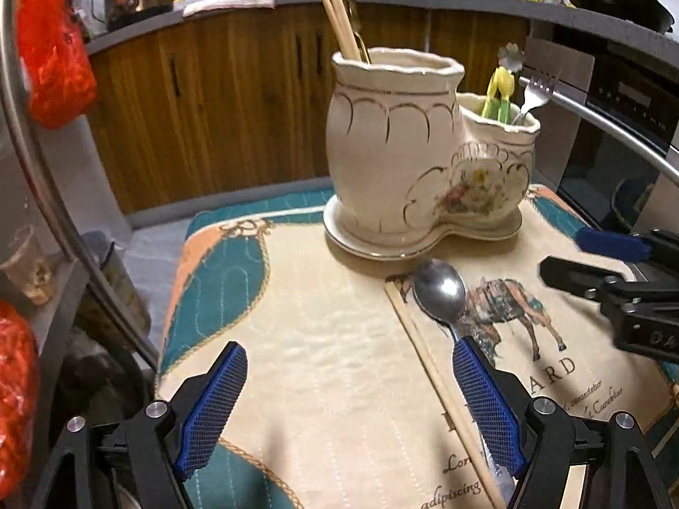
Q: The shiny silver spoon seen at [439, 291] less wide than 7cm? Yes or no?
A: yes
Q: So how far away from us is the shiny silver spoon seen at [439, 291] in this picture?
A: Depth: 21.5cm.
